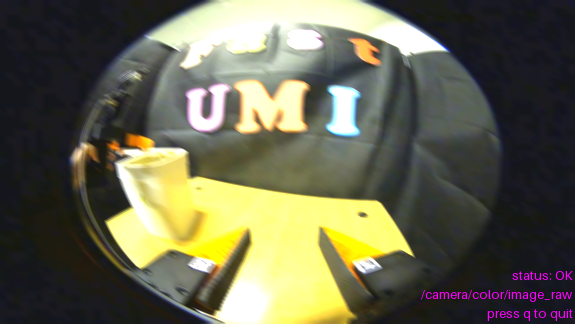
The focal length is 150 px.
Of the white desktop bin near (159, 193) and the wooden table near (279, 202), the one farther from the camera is the wooden table.
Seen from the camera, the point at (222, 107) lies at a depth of 610 mm.
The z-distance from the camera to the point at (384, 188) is 661 mm.
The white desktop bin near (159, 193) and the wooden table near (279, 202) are 418 mm apart.
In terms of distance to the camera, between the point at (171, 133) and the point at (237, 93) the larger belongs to the point at (171, 133).
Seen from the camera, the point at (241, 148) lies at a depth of 672 mm.
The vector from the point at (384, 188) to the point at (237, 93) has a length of 913 mm.
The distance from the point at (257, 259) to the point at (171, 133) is 921 mm.
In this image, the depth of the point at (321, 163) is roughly 656 mm.
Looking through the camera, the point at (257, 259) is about 291 mm away.
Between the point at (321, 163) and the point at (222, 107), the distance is 563 mm.
